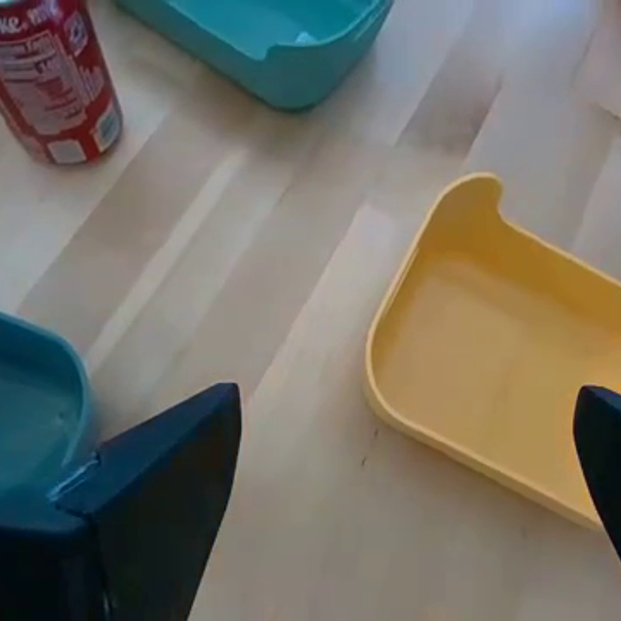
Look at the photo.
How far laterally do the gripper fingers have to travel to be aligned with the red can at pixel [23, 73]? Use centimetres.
Just about 16.3 centimetres left.
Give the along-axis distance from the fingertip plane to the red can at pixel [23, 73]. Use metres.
0.192 metres from the fingertips.
